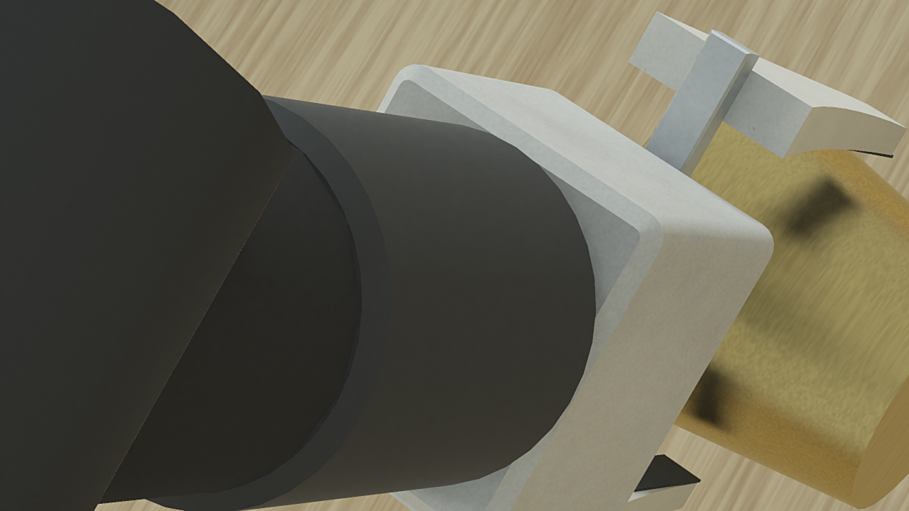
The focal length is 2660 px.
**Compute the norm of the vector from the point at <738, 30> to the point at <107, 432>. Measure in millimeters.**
625 millimetres

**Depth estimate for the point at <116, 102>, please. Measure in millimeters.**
294 millimetres

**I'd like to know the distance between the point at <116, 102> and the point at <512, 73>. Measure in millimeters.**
611 millimetres

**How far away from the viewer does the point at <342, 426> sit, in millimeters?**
370 millimetres

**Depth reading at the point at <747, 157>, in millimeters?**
588 millimetres

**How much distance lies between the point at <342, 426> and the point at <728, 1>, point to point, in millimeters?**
562 millimetres

